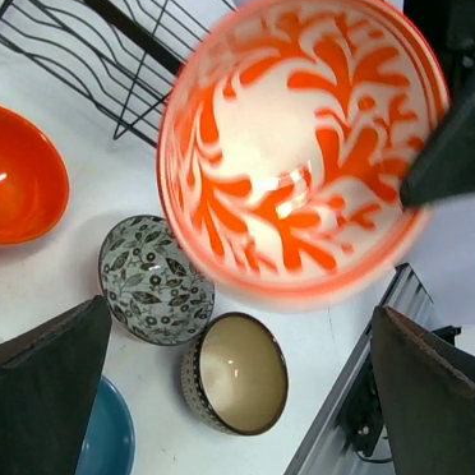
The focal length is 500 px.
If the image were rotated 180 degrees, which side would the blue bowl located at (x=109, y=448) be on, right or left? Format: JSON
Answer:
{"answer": "right"}
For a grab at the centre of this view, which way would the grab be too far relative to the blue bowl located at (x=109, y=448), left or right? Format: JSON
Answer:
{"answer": "right"}
